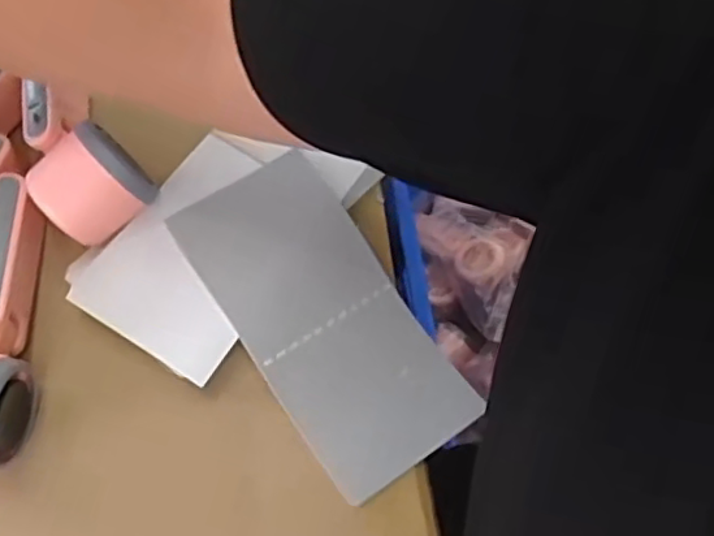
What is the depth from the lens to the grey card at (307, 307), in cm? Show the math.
Opposite edges: (224, 186), (422, 462)
Actual size parallel to the image plane: about 19.8 cm
Size in pixels = sqrt((422 - 224)^2 + (462 - 186)^2) = 340 px
Focal length: about 730 px
Distance = focal length * actual size / size in pixels = 730 * 19.8 / 340 = 42.5 cm
